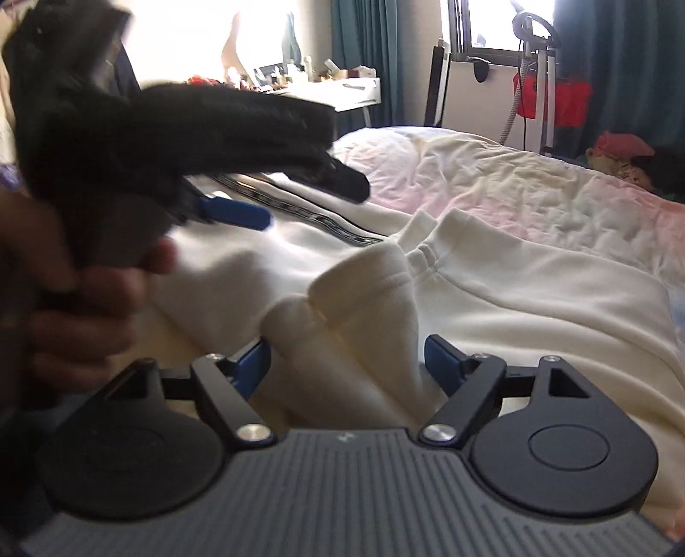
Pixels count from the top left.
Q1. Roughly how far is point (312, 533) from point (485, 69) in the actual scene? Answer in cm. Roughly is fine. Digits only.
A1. 194

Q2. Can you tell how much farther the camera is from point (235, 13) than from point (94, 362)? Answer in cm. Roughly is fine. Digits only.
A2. 122

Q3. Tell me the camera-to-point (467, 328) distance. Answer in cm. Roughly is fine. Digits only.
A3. 18

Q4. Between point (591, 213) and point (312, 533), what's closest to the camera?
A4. point (312, 533)

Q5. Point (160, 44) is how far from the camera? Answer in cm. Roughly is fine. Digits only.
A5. 114

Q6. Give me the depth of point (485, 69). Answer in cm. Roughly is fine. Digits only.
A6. 140

